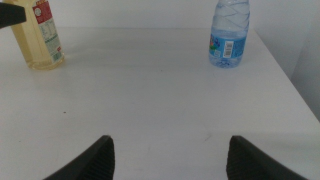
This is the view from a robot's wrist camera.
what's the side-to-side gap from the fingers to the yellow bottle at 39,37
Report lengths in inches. Estimate: 8.8 in to the left.
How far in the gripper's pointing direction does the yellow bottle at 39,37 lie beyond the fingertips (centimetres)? Around 31.2 cm to go.
